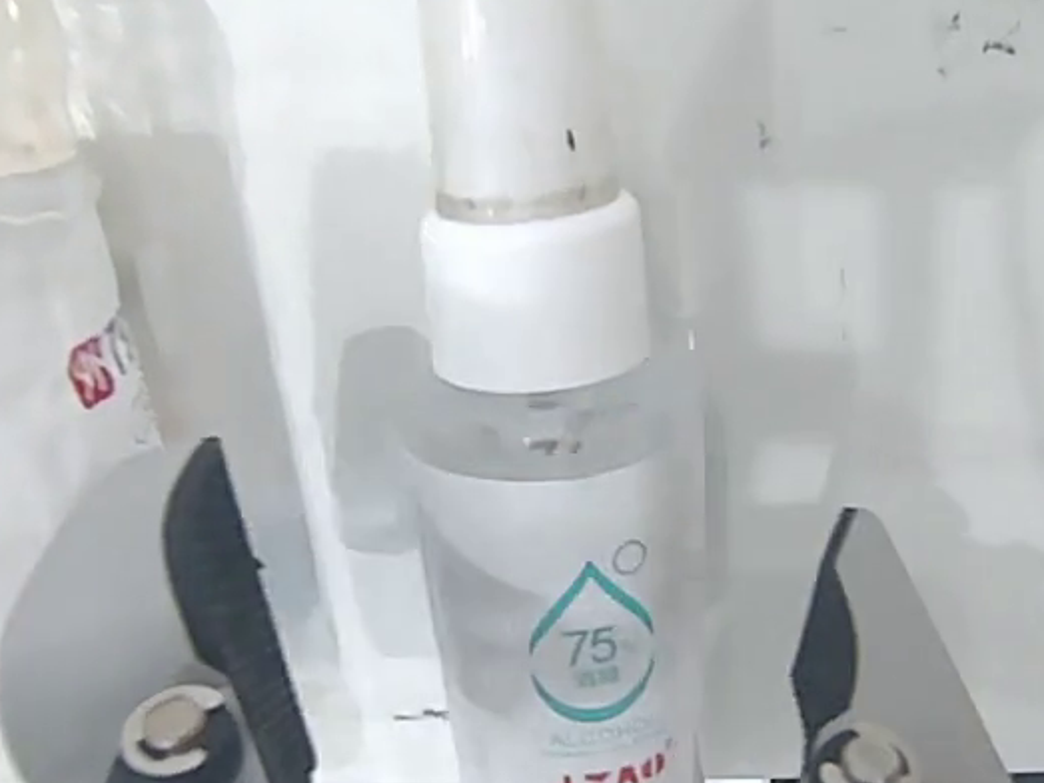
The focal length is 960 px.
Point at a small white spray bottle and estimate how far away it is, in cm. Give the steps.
Location: (553, 440)
Edge pixels: (412, 449), (699, 435)
Size in the image = √((699 − 412)² + (449 − 435)²) = 287 px
Physical size ≈ 3.3 cm
Depth = focal length × physical size ÷ size in the image = 960 × 3.3 ÷ 287 = 11.0 cm
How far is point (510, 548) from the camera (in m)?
0.11
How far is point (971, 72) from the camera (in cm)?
11.6
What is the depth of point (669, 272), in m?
0.13
